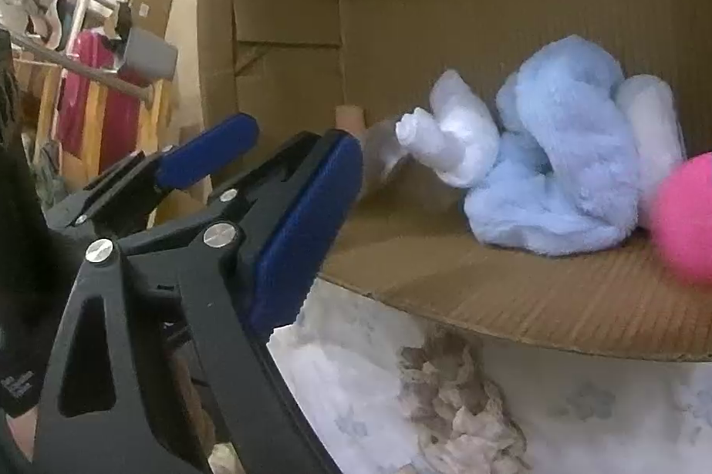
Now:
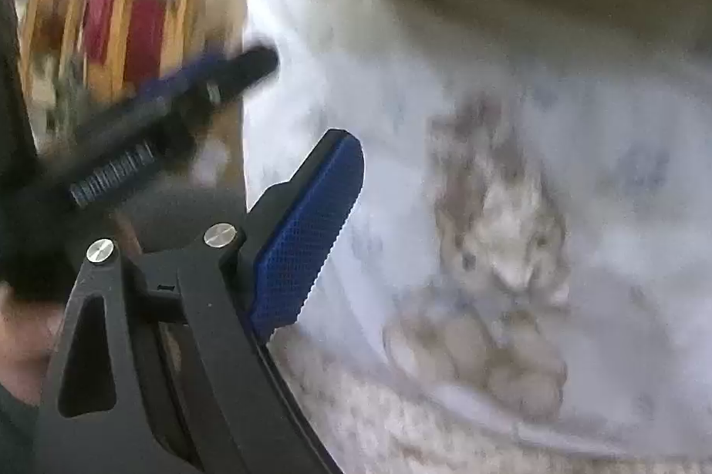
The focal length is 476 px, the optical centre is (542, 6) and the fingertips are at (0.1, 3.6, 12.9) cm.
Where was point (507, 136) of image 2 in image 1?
[470, 373]
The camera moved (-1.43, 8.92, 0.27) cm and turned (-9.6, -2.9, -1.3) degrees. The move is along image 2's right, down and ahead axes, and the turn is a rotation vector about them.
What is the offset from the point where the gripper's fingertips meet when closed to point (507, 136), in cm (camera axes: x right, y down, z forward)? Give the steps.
Match in image 1: (470, 373)
Lens distortion: too large to triangulate
Depth by eye: about 21.2 cm
Right of the camera: about -1.6 cm
Down from the camera: about 6.0 cm
Offset = (right, down, depth) - fingertips = (-1.6, 6.0, 21.2) - (0.1, 3.6, 12.9) = (-1.7, 2.4, 8.3) cm
Between the fingers? no
